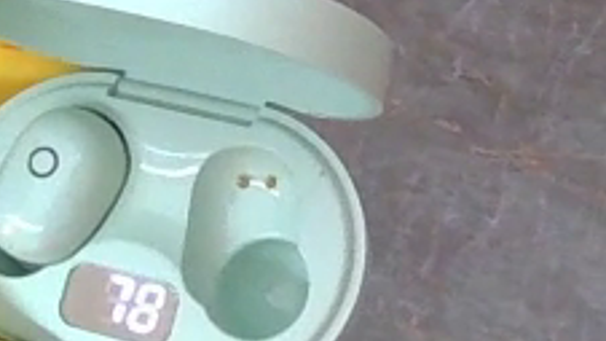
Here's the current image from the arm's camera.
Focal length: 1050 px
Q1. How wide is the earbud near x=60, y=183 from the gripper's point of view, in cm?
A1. About 1.6 centimeters across.

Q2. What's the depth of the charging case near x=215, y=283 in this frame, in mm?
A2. Its depth is about 137 millimeters.

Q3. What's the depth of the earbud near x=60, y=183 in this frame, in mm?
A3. That's 139 millimeters.

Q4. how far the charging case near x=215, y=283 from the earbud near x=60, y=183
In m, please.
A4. Approximately 0.025 meters.

